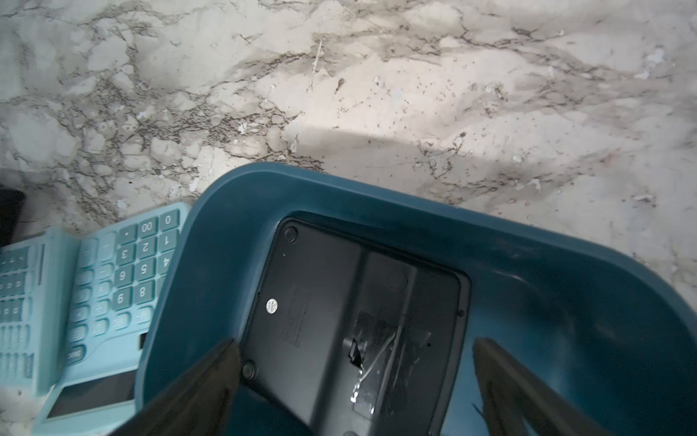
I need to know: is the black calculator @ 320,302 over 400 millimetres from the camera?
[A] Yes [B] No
[B]

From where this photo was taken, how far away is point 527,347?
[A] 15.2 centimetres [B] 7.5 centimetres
[A]

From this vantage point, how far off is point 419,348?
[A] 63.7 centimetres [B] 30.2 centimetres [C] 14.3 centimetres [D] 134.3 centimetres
[C]

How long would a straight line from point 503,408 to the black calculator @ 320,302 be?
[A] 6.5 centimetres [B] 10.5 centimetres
[B]

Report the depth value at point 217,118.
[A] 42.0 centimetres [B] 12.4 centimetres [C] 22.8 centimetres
[C]

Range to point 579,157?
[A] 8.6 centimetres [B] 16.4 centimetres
[B]

